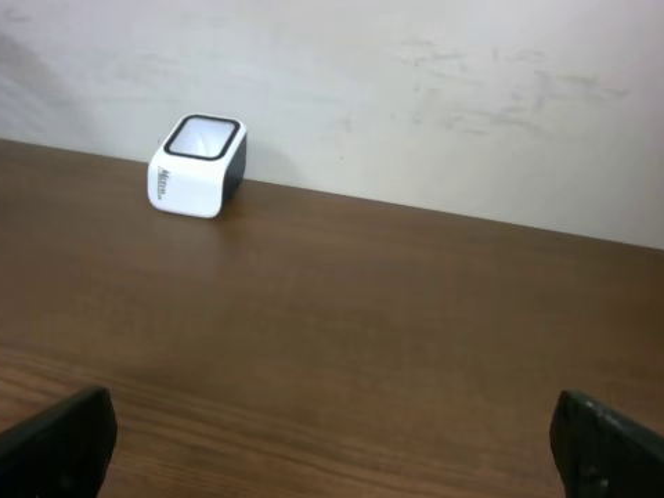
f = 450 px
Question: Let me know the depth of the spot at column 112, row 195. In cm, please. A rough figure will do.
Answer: 56

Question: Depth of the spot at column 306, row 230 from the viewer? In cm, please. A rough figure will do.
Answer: 53

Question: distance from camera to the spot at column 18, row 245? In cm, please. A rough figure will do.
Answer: 44

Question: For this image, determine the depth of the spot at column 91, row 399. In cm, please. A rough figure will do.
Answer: 9

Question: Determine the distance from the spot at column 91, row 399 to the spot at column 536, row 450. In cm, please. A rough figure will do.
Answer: 30

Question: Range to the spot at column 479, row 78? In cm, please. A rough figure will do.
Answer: 54

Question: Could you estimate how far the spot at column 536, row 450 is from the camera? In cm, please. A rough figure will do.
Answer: 30

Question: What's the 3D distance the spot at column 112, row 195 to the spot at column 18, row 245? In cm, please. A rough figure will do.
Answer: 14

